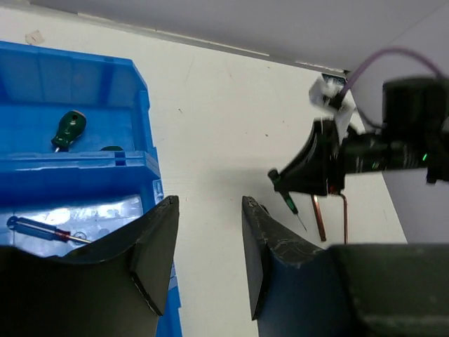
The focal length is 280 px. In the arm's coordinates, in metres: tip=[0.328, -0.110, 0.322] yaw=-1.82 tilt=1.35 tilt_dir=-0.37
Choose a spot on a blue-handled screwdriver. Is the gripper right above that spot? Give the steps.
Blue-handled screwdriver: pixel (25, 226)
Where the gripper would land: (115, 262)
Error right in the image ≈ -0.121 m
Error up in the image ≈ 0.037 m
Image right, in the arm's axes = (cos(yaw), sin(yaw)) = (cos(-1.82), sin(-1.82)) = (-0.247, -0.969)
Image up, in the arm's axes = (-sin(yaw), cos(yaw)) = (0.969, -0.247)
Move = error right × image right + error up × image up = -0.121 × (-0.247, -0.969) + 0.037 × (0.969, -0.247) = (0.066, 0.108) m
Goal = tip + move = (0.328, -0.110) + (0.066, 0.108) = (0.394, -0.002) m
Length of the move = √(0.066² + 0.108²) = 0.127 m
Lined up (within 0.02 m)? 0.127 ≥ 0.02, so no
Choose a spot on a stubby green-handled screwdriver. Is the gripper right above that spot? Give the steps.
Stubby green-handled screwdriver: pixel (72, 123)
Where the gripper would land: (115, 262)
Error right in the image ≈ -0.097 m
Error up in the image ≈ 0.185 m
Image right, in the arm's axes = (cos(yaw), sin(yaw)) = (cos(-1.82), sin(-1.82)) = (-0.247, -0.969)
Image up, in the arm's axes = (-sin(yaw), cos(yaw)) = (0.969, -0.247)
Move = error right × image right + error up × image up = -0.097 × (-0.247, -0.969) + 0.185 × (0.969, -0.247) = (0.203, 0.048) m
Goal = tip + move = (0.328, -0.110) + (0.203, 0.048) = (0.531, -0.062) m
Length of the move = √(0.203² + 0.048²) = 0.209 m
Lined up (within 0.02 m)? 0.209 ≥ 0.02, so no
